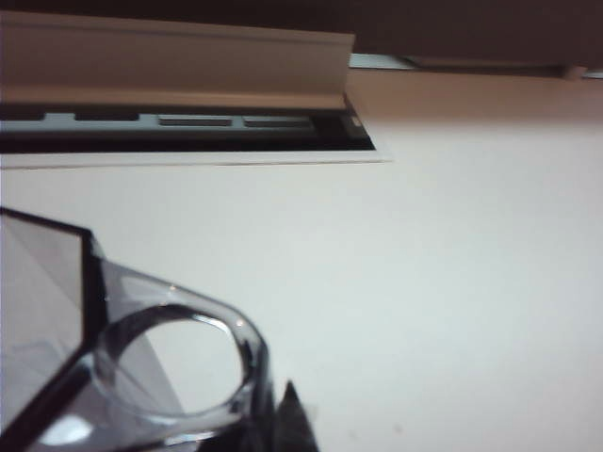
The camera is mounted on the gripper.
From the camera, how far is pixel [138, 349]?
Approx. 8.1 in
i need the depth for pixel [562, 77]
Approx. 21.6 in
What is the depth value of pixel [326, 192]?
Approx. 12.3 in
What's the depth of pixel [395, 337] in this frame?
Approx. 9.4 in
